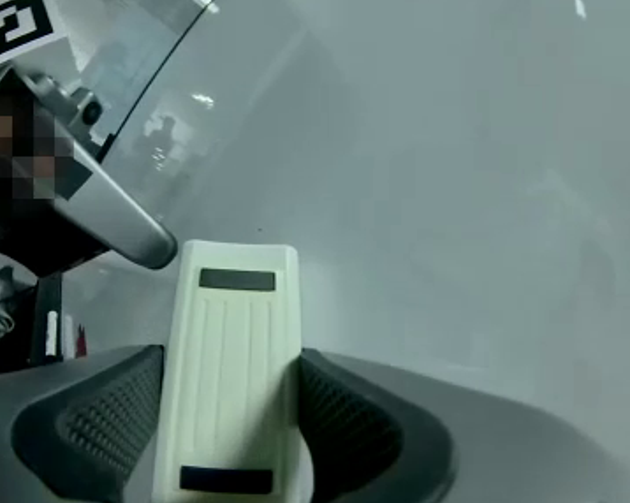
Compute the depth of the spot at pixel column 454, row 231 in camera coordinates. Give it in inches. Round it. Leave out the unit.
4
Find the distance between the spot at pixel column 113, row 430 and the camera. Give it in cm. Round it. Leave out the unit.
6
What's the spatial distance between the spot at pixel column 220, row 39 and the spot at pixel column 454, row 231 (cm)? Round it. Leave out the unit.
45
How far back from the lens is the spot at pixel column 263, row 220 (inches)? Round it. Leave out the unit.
7
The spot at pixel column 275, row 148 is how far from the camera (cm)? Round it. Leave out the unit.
19
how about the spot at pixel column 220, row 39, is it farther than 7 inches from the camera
Yes.
